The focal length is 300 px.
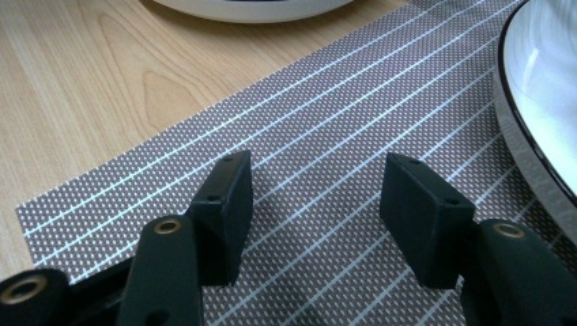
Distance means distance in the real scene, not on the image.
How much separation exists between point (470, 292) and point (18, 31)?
0.231 metres

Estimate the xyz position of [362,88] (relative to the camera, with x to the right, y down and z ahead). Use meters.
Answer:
(0.035, -0.035, 0.141)

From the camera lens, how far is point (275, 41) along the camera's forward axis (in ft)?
0.517

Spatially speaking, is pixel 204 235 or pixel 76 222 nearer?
pixel 204 235

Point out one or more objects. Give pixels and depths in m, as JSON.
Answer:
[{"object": "wooden desk", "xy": [82, 75], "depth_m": 0.143}]

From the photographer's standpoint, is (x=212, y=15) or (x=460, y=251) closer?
(x=460, y=251)

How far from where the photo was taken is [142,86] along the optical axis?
140mm

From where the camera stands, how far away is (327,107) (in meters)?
0.134

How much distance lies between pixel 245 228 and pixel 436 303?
6.5cm

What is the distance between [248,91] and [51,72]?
0.322 feet

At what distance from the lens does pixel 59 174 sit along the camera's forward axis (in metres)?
0.115

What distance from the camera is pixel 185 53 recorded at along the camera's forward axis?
15.2 centimetres

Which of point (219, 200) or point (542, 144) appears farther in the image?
point (542, 144)

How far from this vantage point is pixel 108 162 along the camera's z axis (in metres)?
0.118

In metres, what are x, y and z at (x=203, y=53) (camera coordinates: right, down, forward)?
(-0.044, -0.056, 0.152)

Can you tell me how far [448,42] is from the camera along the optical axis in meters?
0.159

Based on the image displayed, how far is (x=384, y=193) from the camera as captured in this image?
94 mm

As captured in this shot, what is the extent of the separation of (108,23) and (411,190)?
18.0cm
